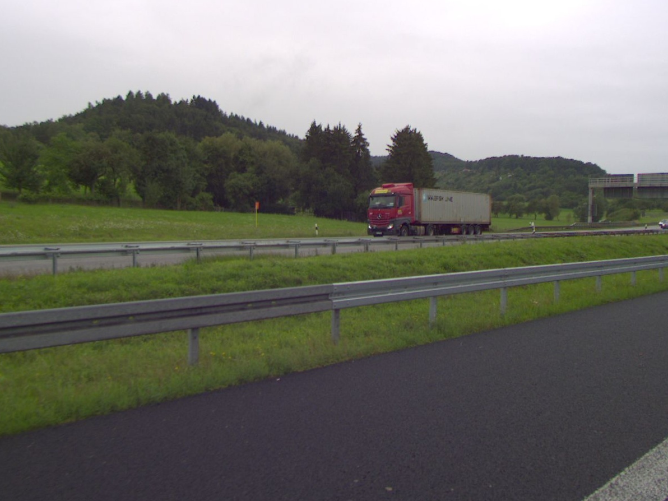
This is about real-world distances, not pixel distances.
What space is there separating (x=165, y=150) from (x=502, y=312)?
222 feet

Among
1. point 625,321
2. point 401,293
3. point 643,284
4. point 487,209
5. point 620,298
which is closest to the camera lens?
point 401,293

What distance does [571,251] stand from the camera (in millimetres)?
19804

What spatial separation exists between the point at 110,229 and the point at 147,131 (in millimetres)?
39009

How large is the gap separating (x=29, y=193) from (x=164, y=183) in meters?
22.1

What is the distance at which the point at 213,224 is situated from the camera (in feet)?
158

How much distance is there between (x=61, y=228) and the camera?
31.9 m

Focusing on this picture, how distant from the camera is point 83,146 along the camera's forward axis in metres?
61.9

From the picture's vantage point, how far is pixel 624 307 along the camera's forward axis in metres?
10.5

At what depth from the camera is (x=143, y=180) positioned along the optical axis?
69.7 m

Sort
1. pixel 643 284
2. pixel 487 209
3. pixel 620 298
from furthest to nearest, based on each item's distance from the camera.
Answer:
pixel 487 209
pixel 643 284
pixel 620 298

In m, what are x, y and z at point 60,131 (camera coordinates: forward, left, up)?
(59.56, 30.50, 12.73)

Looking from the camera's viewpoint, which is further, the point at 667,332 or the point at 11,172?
the point at 11,172

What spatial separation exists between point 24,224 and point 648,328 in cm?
3193

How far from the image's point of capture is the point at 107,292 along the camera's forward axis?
799cm

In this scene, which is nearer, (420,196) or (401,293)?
(401,293)

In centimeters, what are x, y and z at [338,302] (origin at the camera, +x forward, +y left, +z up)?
(672, -4, -59)

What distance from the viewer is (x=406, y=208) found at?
1577 inches

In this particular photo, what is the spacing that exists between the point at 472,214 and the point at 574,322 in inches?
1580

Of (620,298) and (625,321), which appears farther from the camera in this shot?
(620,298)

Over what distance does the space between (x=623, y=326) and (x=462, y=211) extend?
127 feet

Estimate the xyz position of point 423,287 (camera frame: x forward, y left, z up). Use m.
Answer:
(7.97, -1.26, -0.50)

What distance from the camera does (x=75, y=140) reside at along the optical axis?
6344cm
